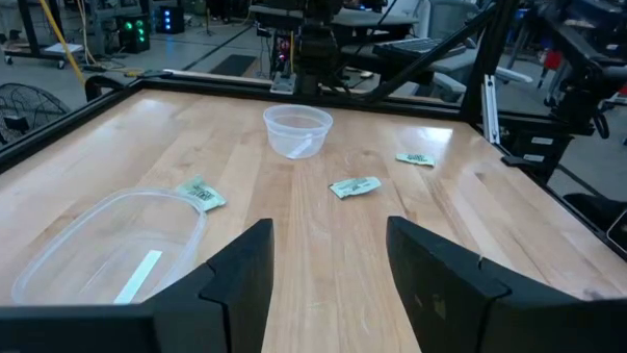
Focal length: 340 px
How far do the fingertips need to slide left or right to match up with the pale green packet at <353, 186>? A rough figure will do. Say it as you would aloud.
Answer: right: six centimetres
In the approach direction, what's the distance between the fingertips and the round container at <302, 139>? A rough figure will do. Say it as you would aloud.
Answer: thirty-nine centimetres
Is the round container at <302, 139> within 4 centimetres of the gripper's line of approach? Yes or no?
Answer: no
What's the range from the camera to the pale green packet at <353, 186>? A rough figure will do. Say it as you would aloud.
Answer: forty-five centimetres
